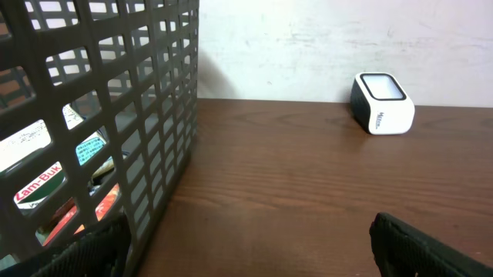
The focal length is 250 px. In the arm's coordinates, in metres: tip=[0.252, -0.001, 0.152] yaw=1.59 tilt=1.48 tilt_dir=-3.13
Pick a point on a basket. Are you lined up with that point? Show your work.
Basket: pixel (98, 75)
Where the gripper would land if lowered straight down: below the picture
Gap right in the picture ≈ -0.086 m
Gap up in the picture ≈ 0.074 m
Picture right, in the arm's axes = (cos(yaw), sin(yaw)) = (cos(1.59), sin(1.59)) = (-0.019, 1.000)
Picture up, in the arm's axes = (-sin(yaw), cos(yaw)) = (-1.000, -0.019)
Move = gap right × picture right + gap up × picture up = -0.086 × (-0.019, 1.000) + 0.074 × (-1.000, -0.019) = (-0.072, -0.087) m
Goal = tip + move = (0.252, -0.001) + (-0.072, -0.087) = (0.180, -0.088) m
Length of the move = √((-0.072)² + (-0.087)²) = 0.113 m
Lined up (within 0.02 m)? 0.113 ≥ 0.02, so no
